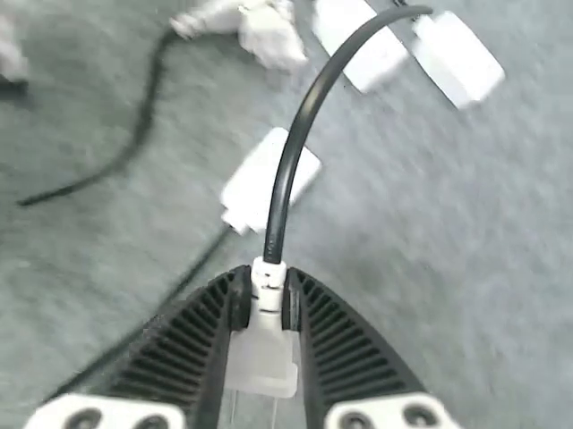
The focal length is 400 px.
Query: Which is nearest the camera out of pixel (460, 319) and the white two-prong plug seen at (260, 349)?
Result: the white two-prong plug seen at (260, 349)
Query: Which is the closer of the two, pixel (141, 147) or pixel (129, 413)?
Result: pixel (129, 413)
Query: From this vantage point, how far off is pixel (69, 215)? Measure in metres. Round it.
Result: 0.20 m
Query: More than 0.09 m between the camera and pixel (307, 276)?
Result: yes
Query: Who is nearer to the camera, pixel (419, 231) or pixel (89, 172)?
Result: pixel (89, 172)
Query: How far is it from the white two-prong plug seen at (260, 349) over to pixel (307, 276)? Measure in metres. Round it.
Result: 0.03 m
